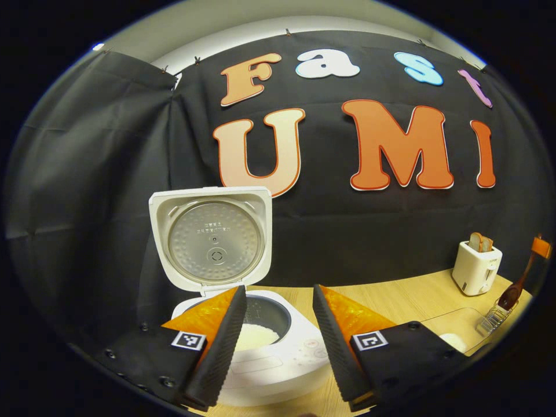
Query: So how far away from us is the surface at [321, 126] in this picture (millimeters)? No need to be exact.
Result: 482
Query: Guess how far the surface at [147, 173] is from the lens. [millimeters] No need to be exact.
Result: 616
Query: Taking depth into account, what's the distance between the surface at [141, 310] and the surface at [147, 173] (millimeters)? No need to be exact.
Result: 634
Query: What is the depth value of the surface at [168, 223] (millimeters)? No need to be exact.
Result: 305
Query: depth from camera for the surface at [245, 106]
[millimeters] No need to be exact.
Result: 573
Query: Depth to the surface at [141, 310], please. [millimeters] No need to be exact.
Result: 465
Query: Estimate the true distance between the surface at [245, 106] and the surface at [168, 223]. [millimeters] No need to be exact.
Result: 534
